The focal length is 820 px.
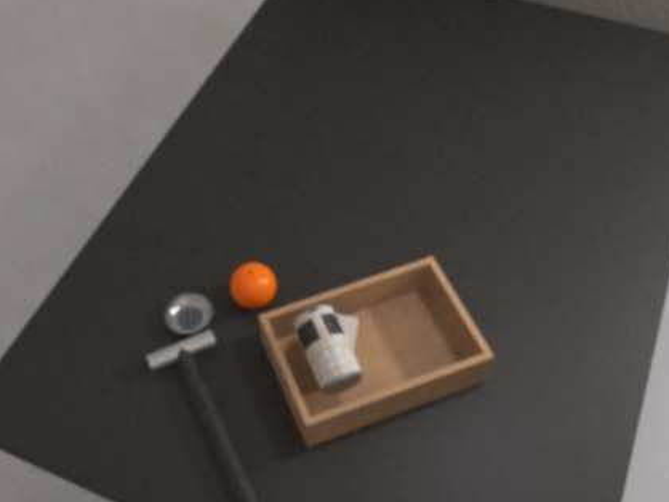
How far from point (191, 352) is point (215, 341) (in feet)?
0.14

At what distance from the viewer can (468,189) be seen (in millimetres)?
1536

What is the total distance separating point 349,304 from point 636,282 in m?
0.49

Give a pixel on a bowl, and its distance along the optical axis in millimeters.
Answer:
(188,314), 1362 millimeters

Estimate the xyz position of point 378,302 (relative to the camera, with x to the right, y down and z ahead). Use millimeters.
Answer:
(72, 87, 1375)

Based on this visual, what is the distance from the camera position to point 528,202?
59.79 inches

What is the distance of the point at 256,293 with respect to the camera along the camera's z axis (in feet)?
4.35

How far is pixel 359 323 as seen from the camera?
1357 millimetres

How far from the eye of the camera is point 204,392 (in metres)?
1.25

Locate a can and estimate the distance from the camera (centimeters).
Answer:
[327,349], 120.5 centimeters

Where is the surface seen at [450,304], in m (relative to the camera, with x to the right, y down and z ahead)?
(0.182, 0.085, 1.312)

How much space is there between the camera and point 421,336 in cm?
134.4

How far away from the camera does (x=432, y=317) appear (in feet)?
4.48

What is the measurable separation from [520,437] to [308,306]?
0.37 m

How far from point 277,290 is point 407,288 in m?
0.22

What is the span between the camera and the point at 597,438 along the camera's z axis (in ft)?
4.09
